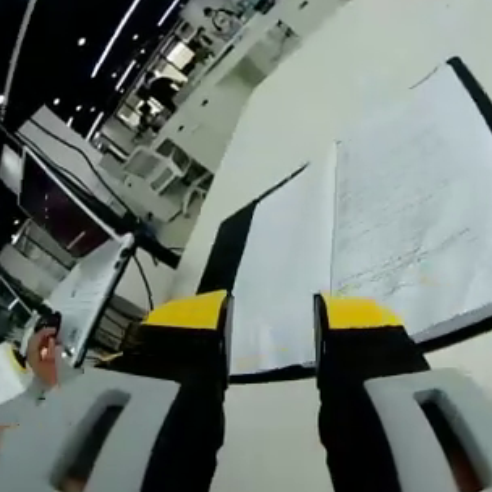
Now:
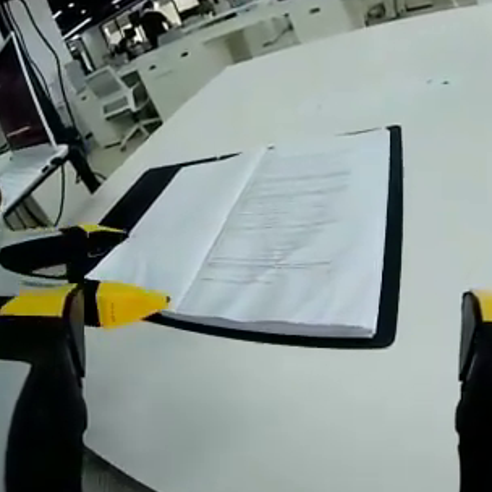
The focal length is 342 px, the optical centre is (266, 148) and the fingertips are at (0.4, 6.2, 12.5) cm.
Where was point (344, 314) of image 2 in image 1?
out of view
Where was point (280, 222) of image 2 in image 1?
[392, 210]
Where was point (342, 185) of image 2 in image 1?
[436, 141]
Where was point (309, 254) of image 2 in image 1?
[444, 229]
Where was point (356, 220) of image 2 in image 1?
[473, 169]
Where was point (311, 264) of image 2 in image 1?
[452, 239]
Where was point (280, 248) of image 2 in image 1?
[408, 238]
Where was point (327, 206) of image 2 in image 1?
[433, 170]
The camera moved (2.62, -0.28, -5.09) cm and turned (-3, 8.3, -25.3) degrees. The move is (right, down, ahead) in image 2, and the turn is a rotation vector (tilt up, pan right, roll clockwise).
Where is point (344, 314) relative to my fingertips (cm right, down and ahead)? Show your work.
Same point in image 1: out of view, so can't triangulate
Depth by eye: about 23.0 cm
Right of the camera: about 5.8 cm
Down from the camera: about 12.5 cm
Offset = (right, down, depth) - fingertips = (5.8, 12.5, 23.0) - (0.4, 6.2, 12.5) = (5.4, 6.3, 10.5) cm
Between the fingers? no
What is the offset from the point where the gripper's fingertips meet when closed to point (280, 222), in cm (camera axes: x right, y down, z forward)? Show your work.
Same point in image 1: (392, 210)
Lens distortion: too large to triangulate
Depth by eye: about 35.8 cm
Right of the camera: about 1.5 cm
Down from the camera: about 7.9 cm
Offset = (right, down, depth) - fingertips = (1.5, 7.9, 35.8) - (0.4, 6.2, 12.5) = (1.1, 1.7, 23.3) cm
Between the fingers? no
